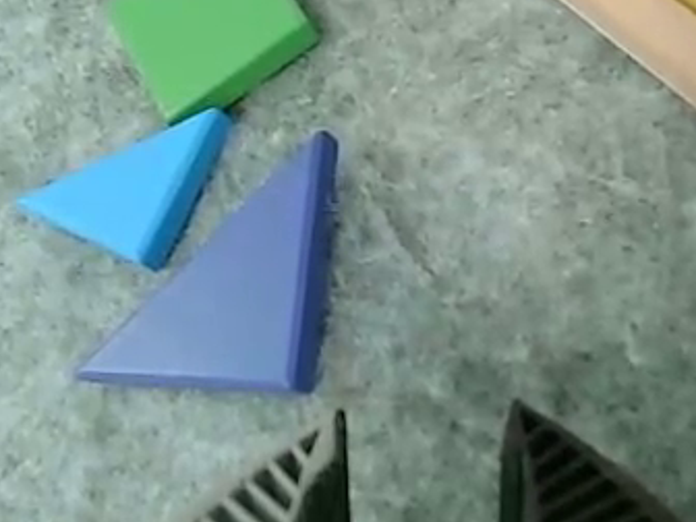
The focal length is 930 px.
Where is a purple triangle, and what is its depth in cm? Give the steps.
Location: (243, 303)
Opposite edges: (197, 248), (318, 365)
Size in pixels = √((318 - 197)² + (365 - 248)²) = 168 px
Real size ≈ 3.1 cm
Depth = focal length · real size / size in pixels = 930 · 3.1 / 168 = 17.2 cm
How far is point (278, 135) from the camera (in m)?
0.177
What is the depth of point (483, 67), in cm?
16.8
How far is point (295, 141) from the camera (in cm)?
17.6
